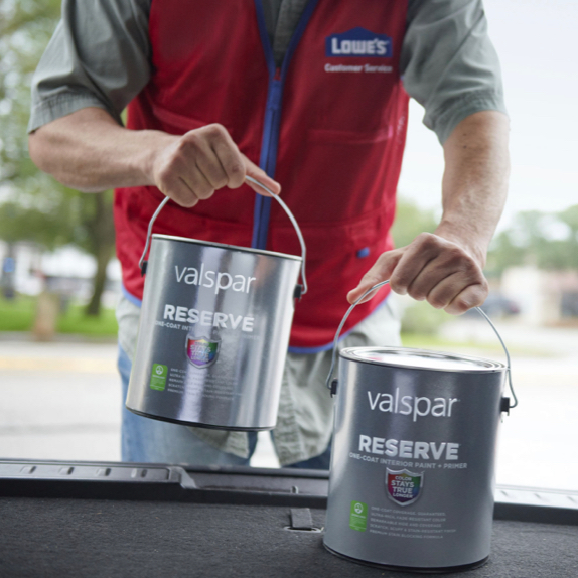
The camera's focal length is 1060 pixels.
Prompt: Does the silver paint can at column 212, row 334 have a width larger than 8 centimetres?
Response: yes

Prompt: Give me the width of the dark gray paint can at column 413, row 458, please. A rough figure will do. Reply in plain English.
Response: Best guess: 15 centimetres.

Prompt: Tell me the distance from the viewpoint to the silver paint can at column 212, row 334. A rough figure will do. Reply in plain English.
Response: About 111 centimetres from the camera.

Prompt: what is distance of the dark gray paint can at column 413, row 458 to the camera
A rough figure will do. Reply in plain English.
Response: The depth is 97 centimetres.

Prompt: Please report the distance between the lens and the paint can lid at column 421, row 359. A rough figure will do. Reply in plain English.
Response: Around 107 centimetres.

